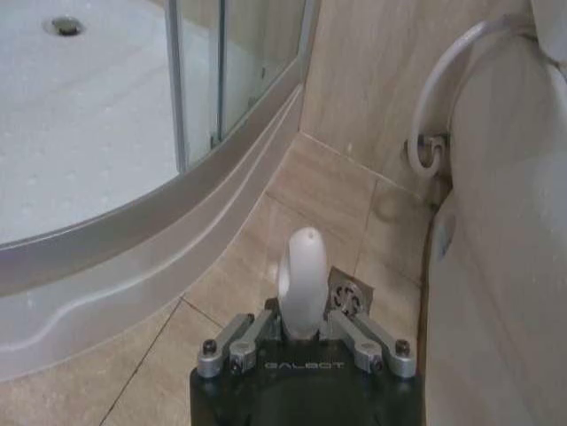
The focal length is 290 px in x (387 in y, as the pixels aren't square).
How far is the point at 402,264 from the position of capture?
71.1 cm

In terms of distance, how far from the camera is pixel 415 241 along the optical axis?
76.1 cm

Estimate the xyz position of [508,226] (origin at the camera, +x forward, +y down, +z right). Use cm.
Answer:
(34.8, 0.7, 27.7)

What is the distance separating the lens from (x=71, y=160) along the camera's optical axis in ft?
1.891

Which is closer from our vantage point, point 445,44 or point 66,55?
point 445,44

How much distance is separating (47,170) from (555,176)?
77.8cm

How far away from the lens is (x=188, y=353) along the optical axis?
436 millimetres

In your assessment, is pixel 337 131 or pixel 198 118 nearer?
pixel 198 118

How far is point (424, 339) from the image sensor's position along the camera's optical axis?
60.2 centimetres

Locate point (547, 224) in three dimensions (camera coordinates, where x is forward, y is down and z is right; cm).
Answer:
(28.6, 0.4, 26.8)

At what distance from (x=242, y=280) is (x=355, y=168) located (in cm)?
47.9

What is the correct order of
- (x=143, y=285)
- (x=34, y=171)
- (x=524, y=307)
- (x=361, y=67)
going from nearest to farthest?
(x=524, y=307)
(x=143, y=285)
(x=34, y=171)
(x=361, y=67)

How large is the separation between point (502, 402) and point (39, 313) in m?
0.600

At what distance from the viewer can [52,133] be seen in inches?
23.90

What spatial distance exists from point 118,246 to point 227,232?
8.94 inches

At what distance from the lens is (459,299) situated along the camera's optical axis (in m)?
0.545

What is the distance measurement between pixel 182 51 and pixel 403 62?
0.529 meters

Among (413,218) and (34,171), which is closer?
(34,171)

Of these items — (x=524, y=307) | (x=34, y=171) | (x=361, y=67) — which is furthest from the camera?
(x=361, y=67)

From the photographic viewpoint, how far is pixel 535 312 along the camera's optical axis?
301 mm

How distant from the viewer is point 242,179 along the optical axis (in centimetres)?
63.5

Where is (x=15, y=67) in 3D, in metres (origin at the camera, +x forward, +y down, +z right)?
(0.700, -0.279, -0.656)

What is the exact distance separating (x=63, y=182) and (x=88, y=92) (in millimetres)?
247
